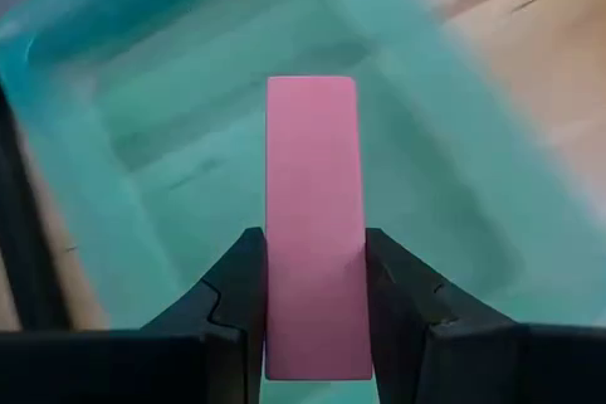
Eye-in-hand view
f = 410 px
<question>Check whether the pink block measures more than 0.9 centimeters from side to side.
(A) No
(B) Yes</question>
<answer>B</answer>
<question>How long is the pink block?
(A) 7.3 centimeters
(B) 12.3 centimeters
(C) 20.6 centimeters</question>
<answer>A</answer>
